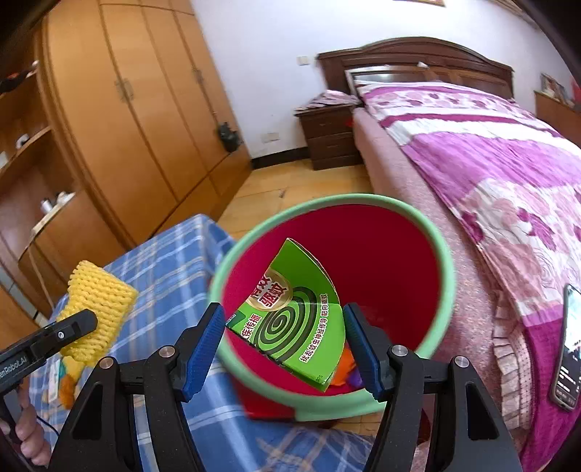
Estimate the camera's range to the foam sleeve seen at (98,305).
around 5.1 inches
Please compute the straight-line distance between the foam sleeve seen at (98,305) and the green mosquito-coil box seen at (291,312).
around 6.1 inches
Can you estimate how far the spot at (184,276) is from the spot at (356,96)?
around 71.8 inches
